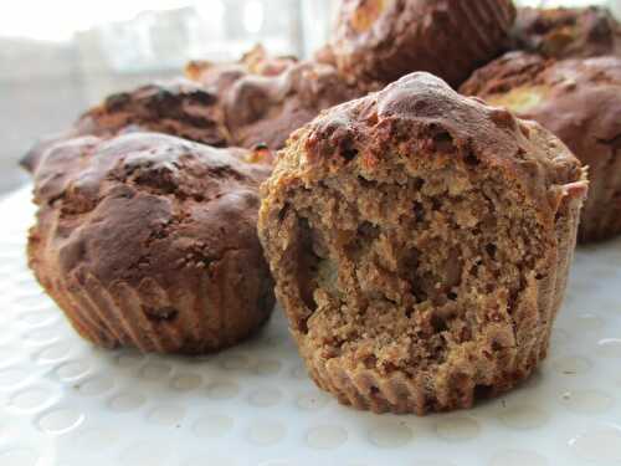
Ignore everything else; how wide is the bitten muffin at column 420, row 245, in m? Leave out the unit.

0.067

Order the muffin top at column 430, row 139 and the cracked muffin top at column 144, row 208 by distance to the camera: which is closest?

muffin top

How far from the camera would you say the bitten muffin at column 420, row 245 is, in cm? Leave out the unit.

21.3

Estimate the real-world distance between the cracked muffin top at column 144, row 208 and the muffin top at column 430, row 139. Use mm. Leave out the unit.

79

